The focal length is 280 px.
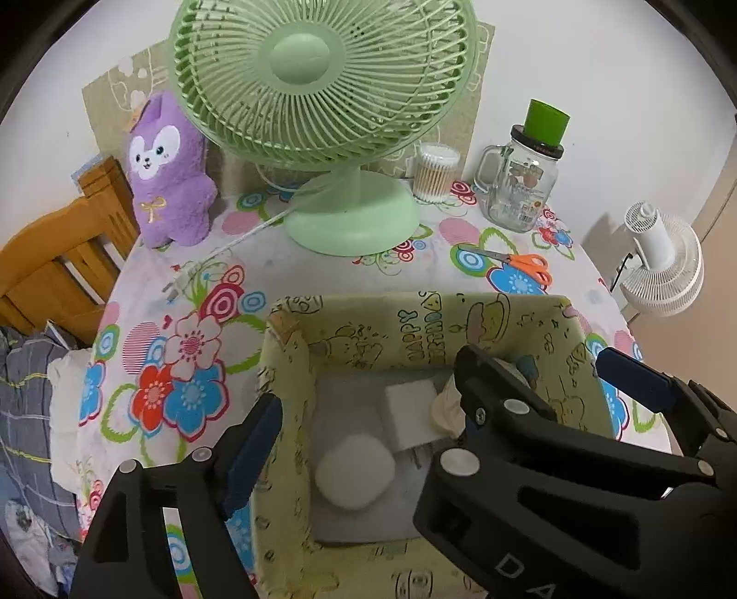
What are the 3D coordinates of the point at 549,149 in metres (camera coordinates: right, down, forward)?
(0.211, -0.204, 0.240)

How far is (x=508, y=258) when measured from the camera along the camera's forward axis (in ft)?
1.049

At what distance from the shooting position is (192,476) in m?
0.059

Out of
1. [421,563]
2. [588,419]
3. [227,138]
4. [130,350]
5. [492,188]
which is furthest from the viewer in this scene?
[492,188]

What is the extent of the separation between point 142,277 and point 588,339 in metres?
0.566

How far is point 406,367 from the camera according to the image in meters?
0.208

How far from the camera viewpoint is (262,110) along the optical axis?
0.449 feet

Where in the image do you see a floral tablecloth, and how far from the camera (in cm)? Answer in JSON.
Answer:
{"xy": [184, 332], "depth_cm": 24.5}

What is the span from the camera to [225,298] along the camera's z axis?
26.9 centimetres

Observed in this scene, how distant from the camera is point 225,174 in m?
0.348

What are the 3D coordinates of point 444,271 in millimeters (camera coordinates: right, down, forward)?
(80, -56, 300)

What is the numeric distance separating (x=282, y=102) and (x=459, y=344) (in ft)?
0.661

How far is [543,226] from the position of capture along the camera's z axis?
37.0cm

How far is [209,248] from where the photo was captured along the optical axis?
311 mm

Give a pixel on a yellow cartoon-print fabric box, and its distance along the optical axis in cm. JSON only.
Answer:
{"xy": [415, 323], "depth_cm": 16.7}

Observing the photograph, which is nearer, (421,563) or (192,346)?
(421,563)

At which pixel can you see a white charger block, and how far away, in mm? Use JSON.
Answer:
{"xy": [410, 415], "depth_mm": 184}

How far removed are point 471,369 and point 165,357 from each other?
0.278m

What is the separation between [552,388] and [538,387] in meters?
0.015

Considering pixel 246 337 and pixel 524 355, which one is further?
pixel 246 337
